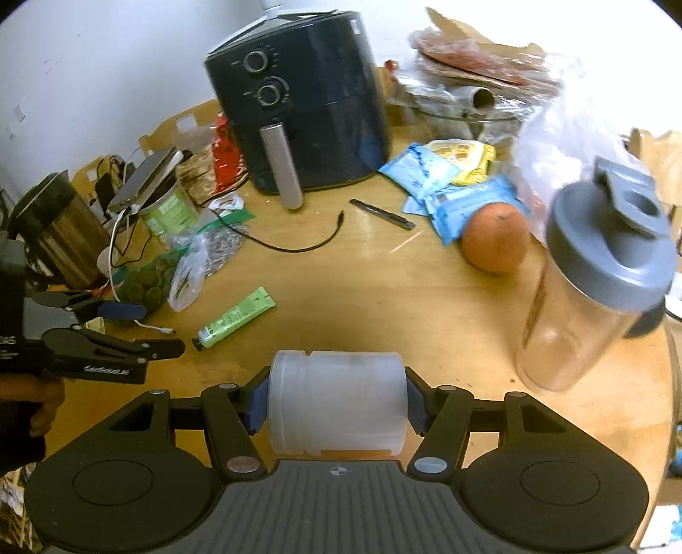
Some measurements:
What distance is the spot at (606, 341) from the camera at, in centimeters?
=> around 15.2 cm
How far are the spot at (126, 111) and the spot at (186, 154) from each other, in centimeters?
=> around 41.3 cm
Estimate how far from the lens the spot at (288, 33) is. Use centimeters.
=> around 31.0 cm
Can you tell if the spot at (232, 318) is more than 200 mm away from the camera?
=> yes
